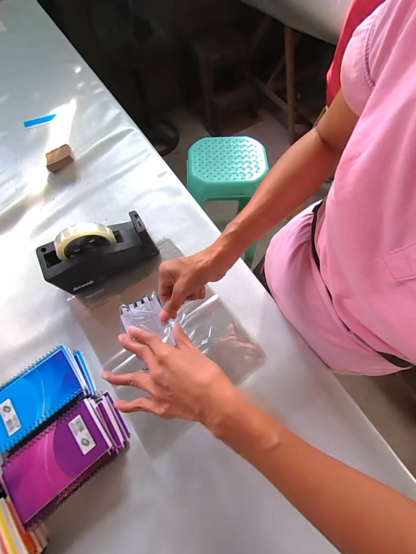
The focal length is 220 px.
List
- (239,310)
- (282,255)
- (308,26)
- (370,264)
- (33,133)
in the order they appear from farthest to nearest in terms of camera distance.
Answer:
(308,26), (33,133), (239,310), (282,255), (370,264)

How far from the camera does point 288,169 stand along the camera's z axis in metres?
0.29

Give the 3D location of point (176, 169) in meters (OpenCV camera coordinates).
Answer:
(-0.266, -0.917, 1.907)

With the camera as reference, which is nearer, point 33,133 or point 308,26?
point 33,133

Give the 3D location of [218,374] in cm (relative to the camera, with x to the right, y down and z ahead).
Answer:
(1.1, 10.3, 23.6)

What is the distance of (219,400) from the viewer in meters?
0.22

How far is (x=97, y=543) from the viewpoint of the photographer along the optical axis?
1.107 ft

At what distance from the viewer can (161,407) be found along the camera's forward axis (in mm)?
247

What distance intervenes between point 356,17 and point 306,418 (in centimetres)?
133.5

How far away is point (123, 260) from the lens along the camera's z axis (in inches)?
18.10

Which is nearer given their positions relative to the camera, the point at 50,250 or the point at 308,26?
the point at 50,250

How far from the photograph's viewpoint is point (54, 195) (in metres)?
0.57

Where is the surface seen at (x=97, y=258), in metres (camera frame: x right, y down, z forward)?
(-0.207, -0.034, 0.416)

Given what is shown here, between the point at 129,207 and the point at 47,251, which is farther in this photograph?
the point at 129,207

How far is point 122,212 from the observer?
55.5 centimetres

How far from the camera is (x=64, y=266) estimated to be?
15.72 inches

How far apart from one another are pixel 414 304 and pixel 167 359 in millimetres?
230

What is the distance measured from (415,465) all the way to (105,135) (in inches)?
74.29

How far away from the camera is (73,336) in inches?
17.46

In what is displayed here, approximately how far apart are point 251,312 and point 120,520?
1.293 feet

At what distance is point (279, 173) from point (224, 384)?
270 mm

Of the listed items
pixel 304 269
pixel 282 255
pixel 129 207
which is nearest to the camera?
pixel 304 269

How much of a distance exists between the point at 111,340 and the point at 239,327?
257 mm
